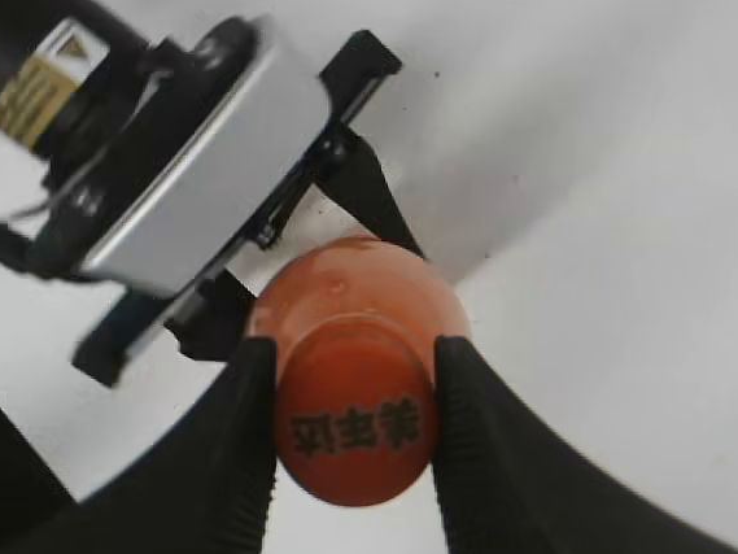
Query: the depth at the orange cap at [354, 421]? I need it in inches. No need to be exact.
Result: about 4 in
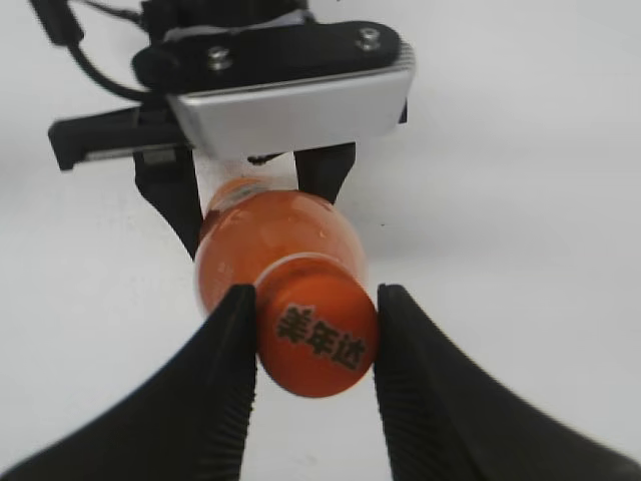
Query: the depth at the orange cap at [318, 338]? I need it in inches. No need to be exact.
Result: about 4 in
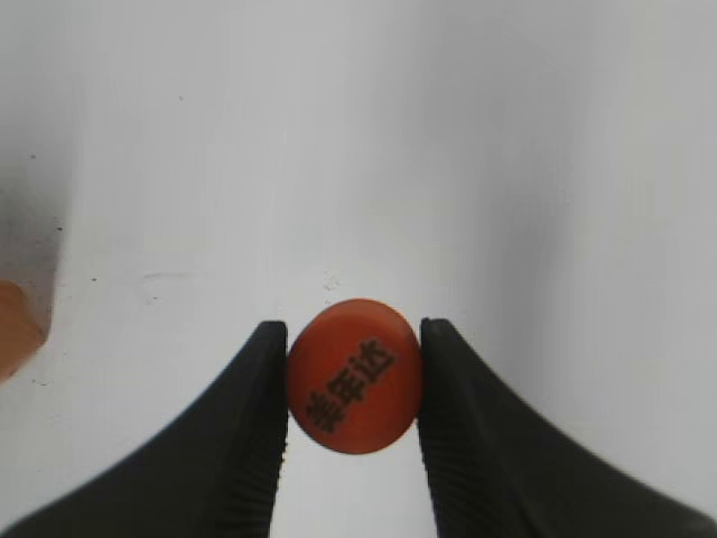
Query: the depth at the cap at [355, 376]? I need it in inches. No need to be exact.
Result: about 4 in
